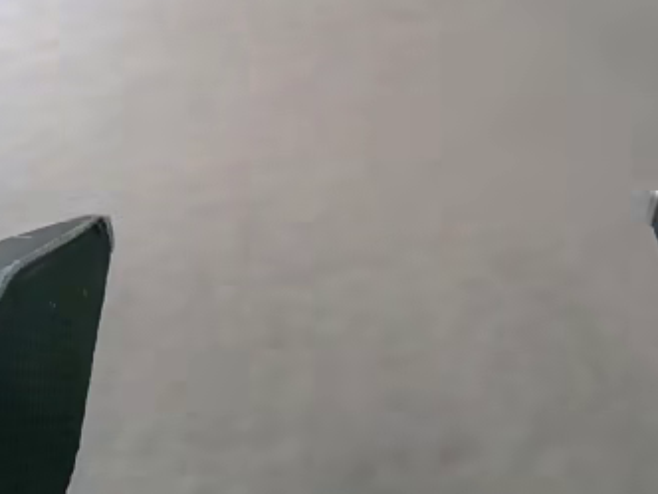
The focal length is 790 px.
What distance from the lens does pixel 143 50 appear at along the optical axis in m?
0.180

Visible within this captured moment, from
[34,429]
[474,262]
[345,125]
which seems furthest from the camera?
[345,125]

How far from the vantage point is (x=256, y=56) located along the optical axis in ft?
0.589

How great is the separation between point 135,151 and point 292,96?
37mm

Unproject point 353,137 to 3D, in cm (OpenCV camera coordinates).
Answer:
(0.5, -2.3, 16.4)

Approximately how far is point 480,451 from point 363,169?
0.064 metres

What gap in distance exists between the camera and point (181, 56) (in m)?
0.179

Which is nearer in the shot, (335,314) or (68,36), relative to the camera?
(335,314)

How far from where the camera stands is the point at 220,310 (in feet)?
0.441

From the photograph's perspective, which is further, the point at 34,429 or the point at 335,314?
the point at 335,314

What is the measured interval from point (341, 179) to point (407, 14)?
0.057m

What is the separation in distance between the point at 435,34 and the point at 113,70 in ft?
0.249

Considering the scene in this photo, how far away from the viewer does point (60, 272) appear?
8.2 centimetres

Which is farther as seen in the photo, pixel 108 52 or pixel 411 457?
pixel 108 52

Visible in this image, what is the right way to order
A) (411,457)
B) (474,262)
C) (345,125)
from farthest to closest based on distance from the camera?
1. (345,125)
2. (474,262)
3. (411,457)

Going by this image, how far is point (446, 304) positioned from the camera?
137mm

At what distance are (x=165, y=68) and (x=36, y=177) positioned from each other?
4.0 cm

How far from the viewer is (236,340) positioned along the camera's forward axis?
13.0 cm

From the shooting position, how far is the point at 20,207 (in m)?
0.150

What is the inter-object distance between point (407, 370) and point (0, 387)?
0.073 meters

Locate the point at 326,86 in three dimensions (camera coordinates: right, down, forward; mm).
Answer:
(-1, -36, 174)

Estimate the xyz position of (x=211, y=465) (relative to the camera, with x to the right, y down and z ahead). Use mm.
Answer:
(-17, 30, 111)

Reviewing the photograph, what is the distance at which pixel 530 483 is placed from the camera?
11.1 cm
